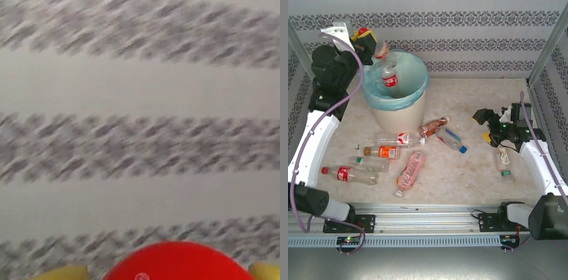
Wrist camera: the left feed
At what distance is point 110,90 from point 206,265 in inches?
17.38

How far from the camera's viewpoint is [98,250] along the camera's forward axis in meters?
0.555

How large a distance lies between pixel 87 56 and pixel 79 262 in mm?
232

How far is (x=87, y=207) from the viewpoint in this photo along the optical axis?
21.09 inches

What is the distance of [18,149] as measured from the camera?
19.15 inches

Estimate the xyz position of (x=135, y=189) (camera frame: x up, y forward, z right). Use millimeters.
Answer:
(-57, 556, -5)

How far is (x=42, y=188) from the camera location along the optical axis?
19.97 inches

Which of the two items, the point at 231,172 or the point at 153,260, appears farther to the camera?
the point at 231,172

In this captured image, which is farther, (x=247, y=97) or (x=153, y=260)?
(x=247, y=97)

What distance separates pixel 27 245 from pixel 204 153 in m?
0.230

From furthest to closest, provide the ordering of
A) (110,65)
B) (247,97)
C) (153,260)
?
(247,97), (110,65), (153,260)

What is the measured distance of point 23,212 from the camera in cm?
50.5

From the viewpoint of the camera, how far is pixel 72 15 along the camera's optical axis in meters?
0.474

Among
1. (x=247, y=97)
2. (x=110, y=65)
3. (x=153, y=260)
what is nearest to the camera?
(x=153, y=260)

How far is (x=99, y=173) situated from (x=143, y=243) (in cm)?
11.0

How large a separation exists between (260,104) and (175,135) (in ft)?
0.412

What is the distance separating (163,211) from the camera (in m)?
0.580

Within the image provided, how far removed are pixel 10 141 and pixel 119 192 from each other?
13.7 centimetres

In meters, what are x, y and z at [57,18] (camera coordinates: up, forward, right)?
(0.119, 0.469, -0.081)

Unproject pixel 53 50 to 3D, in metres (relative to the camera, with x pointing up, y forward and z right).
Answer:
(0.089, 0.476, -0.085)

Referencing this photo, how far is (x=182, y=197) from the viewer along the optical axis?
58.7cm

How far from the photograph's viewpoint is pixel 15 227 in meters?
0.505
